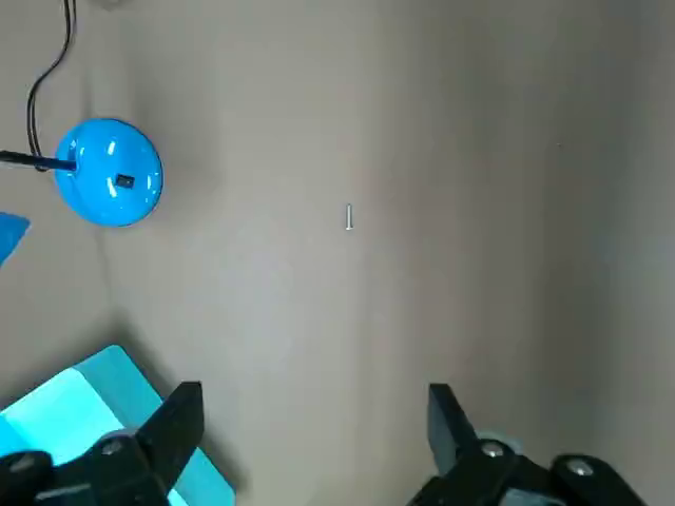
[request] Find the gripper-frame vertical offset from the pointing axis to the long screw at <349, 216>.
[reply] Up 56 mm.
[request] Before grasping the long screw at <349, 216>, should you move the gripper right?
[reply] Yes.
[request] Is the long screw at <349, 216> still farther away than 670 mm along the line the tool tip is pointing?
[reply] No.
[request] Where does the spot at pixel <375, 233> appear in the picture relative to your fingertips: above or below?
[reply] Above.
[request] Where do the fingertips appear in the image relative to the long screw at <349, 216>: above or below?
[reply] Below.
